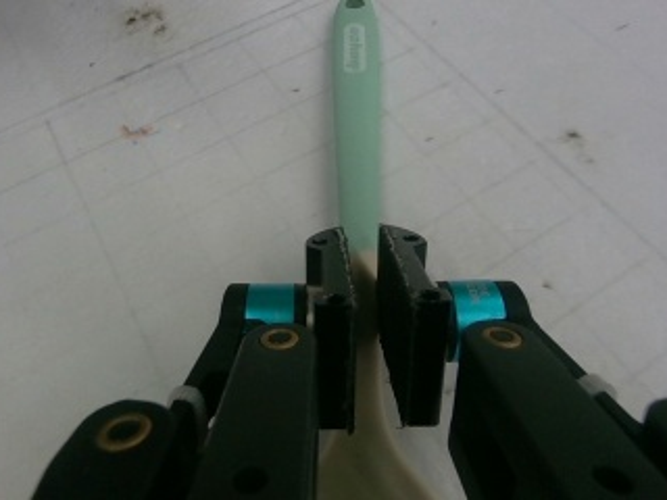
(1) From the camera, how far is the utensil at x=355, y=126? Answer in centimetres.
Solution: Roughly 14.2 centimetres from the viewpoint.
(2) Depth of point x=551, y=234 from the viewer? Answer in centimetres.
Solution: It's 12.6 centimetres away.
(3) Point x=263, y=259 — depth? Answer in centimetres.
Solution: It's roughly 12.3 centimetres from the lens.
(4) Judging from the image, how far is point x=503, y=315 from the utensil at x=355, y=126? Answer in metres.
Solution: Looks like 0.082 metres.
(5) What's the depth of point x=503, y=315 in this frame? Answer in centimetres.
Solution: Point x=503, y=315 sits about 8.2 centimetres away.
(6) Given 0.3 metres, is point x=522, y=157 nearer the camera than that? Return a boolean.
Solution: True
